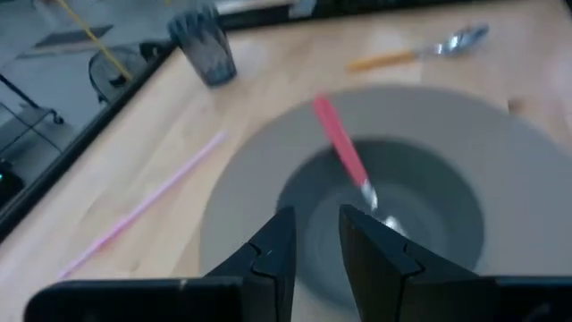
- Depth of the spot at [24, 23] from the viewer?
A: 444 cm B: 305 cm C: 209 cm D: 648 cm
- A
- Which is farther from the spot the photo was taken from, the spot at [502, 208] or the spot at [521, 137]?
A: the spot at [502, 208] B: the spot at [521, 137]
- B
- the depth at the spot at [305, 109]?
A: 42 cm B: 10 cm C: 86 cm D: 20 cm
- A
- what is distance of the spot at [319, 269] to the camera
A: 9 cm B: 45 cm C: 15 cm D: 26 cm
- D
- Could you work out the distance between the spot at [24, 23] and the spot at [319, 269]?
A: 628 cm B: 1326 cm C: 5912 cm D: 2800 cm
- A
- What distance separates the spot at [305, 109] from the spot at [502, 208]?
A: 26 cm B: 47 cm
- A
